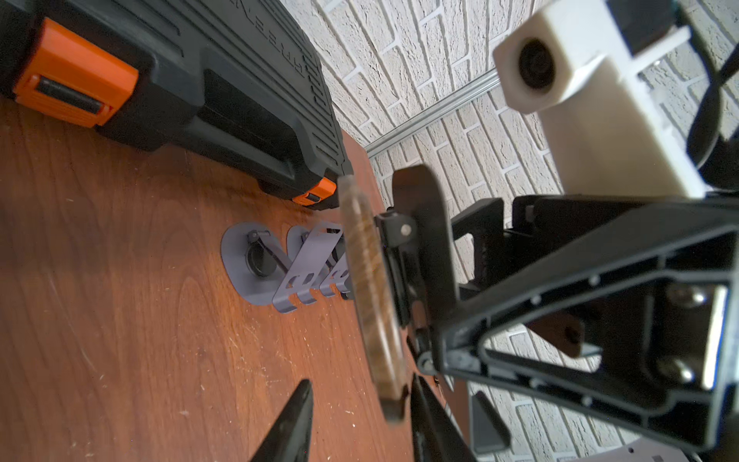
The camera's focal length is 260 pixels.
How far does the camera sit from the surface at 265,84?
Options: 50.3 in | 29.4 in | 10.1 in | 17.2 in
10.1 in
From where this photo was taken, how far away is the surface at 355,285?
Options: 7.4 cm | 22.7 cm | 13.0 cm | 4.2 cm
7.4 cm
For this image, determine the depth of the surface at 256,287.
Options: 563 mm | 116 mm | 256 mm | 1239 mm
256 mm
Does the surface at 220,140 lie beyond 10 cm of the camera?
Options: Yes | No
Yes
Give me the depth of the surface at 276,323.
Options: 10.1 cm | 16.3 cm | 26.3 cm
26.3 cm
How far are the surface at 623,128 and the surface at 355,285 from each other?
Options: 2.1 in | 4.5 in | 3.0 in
4.5 in
